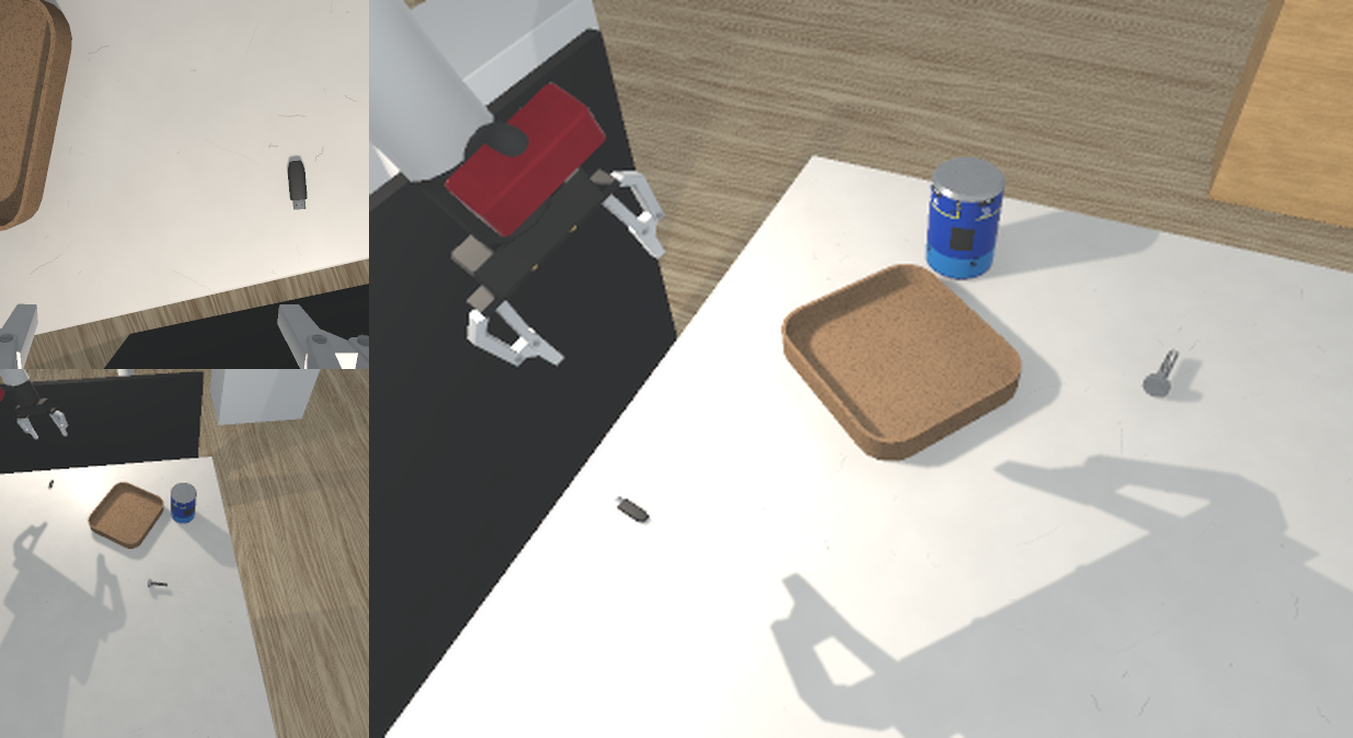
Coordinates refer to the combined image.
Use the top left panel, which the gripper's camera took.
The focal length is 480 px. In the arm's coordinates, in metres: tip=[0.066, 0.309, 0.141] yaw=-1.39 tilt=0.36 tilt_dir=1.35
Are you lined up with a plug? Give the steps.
Plug: pixel (297, 184)
Spot straight below the gripper: (226, 214)
Error right in the image ≈ 0.050 m
Error up in the image ≈ 0.027 m
Image right, in the arm's axes = (cos(yaw), sin(yaw)) = (cos(-1.39), sin(-1.39)) = (0.180, -0.984)
Image up, in the arm's axes = (-sin(yaw), cos(yaw)) = (0.984, 0.180)
Move = error right × image right + error up × image up = 0.050 × (0.180, -0.984) + 0.027 × (0.984, 0.180) = (0.036, -0.044) m
New position = tip + move = (0.066, 0.309) + (0.036, -0.044) = (0.102, 0.265) m
Length of the move = √(0.036² + (-0.044)²) = 0.057 m
Lined up (within 0.02 m)? 0.057 ≥ 0.02, so no
